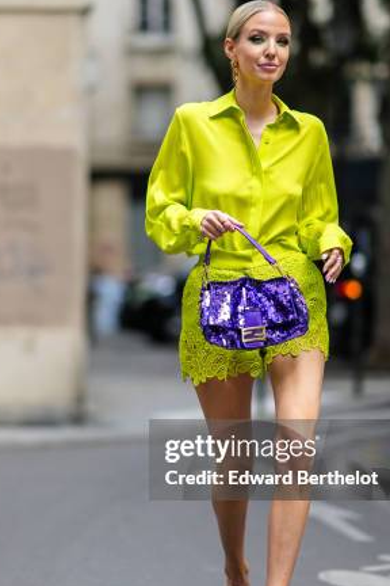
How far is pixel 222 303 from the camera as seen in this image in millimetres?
7327

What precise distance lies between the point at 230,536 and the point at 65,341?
13.7m

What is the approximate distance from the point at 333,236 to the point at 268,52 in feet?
1.92

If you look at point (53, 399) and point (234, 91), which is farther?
point (53, 399)

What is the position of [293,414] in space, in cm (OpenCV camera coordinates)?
(29, 36, 722)

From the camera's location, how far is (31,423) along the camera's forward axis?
2145 centimetres

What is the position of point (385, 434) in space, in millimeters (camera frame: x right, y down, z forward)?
(1447, 1076, 18617)

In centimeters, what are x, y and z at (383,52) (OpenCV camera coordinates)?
(336, -428, 4366)

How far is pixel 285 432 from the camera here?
721cm

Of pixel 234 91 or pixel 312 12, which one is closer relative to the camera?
pixel 234 91

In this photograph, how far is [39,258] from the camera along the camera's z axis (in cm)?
2136

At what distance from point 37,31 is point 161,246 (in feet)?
46.6

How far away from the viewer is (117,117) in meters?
68.1

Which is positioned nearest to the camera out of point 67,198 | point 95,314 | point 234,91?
point 234,91

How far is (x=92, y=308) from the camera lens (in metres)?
42.3

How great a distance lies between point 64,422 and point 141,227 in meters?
48.7

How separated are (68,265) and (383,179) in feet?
32.6

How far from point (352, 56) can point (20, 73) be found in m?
14.9

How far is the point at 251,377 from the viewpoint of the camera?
7478 millimetres

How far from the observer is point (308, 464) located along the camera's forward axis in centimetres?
723

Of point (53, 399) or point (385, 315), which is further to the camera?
point (385, 315)

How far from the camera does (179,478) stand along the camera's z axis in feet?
26.1

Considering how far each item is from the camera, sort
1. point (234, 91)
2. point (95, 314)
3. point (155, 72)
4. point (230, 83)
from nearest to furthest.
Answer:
point (234, 91), point (230, 83), point (95, 314), point (155, 72)
